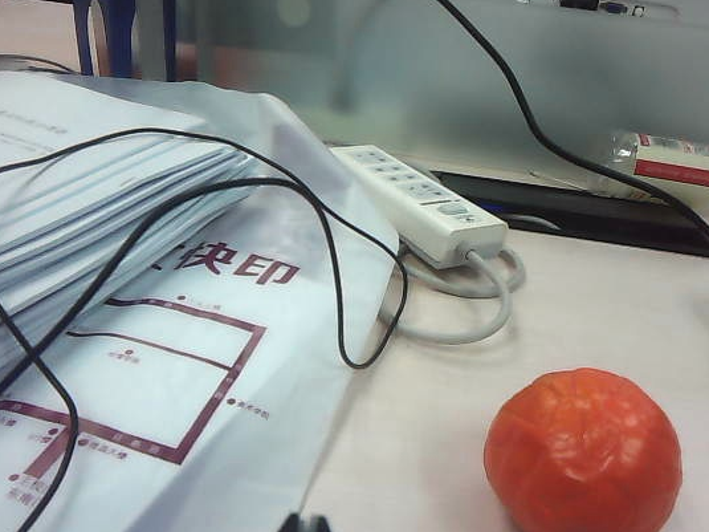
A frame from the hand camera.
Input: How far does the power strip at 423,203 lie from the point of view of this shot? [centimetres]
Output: It's roughly 45.9 cm from the lens.
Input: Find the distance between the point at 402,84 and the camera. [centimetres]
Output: Around 63.3 cm.
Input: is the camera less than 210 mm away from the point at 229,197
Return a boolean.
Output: False
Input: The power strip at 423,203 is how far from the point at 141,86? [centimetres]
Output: approx 24.6 cm
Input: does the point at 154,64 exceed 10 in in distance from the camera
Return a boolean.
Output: True
